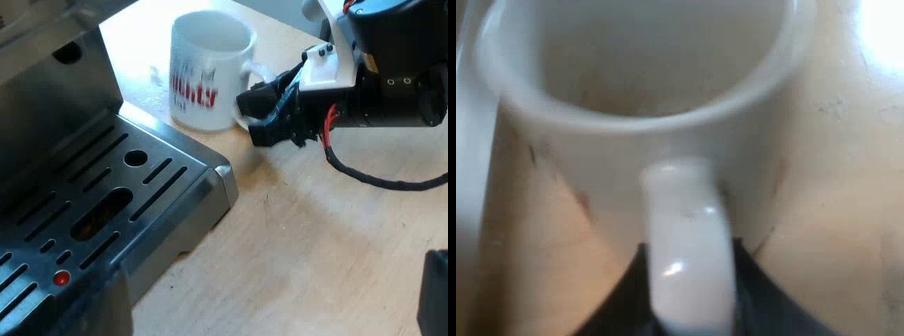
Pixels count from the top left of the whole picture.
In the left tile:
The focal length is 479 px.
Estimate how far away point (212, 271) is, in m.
0.401
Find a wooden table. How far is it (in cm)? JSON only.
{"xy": [341, 245], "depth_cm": 43.0}
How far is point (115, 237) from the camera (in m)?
0.349
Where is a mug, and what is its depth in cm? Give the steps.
Pixel: (210, 71)
Edge pixels: (220, 129), (224, 12)
Size in pixels = sqrt((224 - 220)**2 + (129 - 12)**2) = 117 px
Physical size ~ 11.3 cm
Depth = focal length * physical size / size in pixels = 479 * 11.3 / 117 = 46.3 cm
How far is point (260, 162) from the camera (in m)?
0.483
